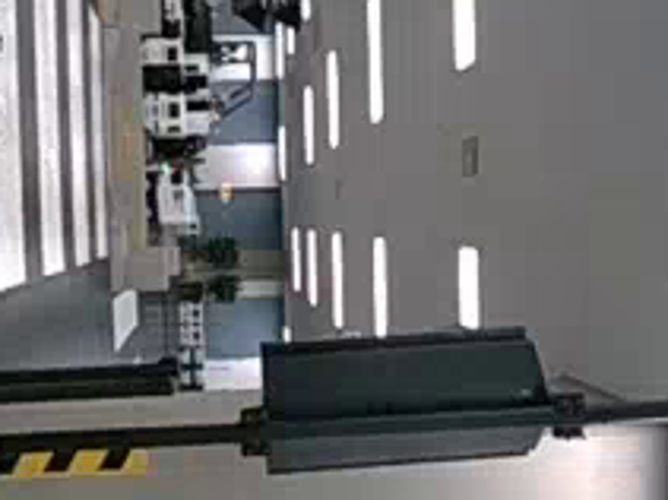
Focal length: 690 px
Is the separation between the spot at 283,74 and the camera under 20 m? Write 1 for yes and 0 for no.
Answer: 1
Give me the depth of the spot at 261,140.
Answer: 12.2 m.
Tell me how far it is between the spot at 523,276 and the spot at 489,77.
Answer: 1.2 m.
